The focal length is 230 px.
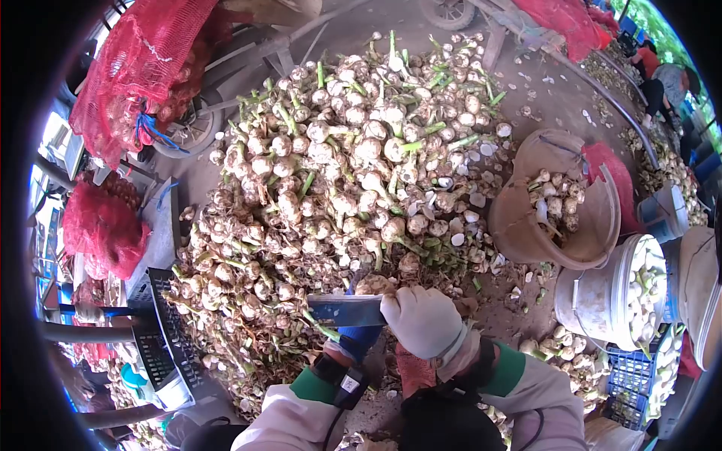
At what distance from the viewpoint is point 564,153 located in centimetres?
37.8

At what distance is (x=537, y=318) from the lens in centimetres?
52.7

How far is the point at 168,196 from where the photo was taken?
61.3 cm

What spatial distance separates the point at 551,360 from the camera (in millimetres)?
482

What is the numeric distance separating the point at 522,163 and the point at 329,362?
1.463 ft

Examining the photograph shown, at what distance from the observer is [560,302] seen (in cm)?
50.0

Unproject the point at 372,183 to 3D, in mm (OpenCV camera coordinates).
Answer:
(-25, -121, 563)

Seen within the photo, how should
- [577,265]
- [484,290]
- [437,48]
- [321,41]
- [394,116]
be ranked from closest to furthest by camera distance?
1. [577,265]
2. [394,116]
3. [484,290]
4. [437,48]
5. [321,41]

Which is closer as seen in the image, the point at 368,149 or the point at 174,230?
the point at 368,149

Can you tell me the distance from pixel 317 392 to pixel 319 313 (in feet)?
0.411

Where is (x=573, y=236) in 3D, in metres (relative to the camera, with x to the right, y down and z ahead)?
(0.482, 0.010, 0.438)

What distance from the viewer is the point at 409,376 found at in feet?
1.572

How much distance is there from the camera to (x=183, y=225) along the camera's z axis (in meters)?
0.645

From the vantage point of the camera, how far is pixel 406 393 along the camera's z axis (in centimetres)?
46.4

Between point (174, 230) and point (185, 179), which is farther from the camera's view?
point (185, 179)

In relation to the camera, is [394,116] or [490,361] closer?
[490,361]

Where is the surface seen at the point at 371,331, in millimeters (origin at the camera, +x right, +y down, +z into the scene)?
(-16, 148, 327)

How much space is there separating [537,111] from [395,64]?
0.612 meters

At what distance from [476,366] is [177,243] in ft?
3.039

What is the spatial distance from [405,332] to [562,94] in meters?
1.297

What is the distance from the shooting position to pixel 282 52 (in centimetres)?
49.3

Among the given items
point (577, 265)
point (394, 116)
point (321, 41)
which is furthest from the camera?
point (321, 41)

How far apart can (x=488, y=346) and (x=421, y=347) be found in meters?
0.097
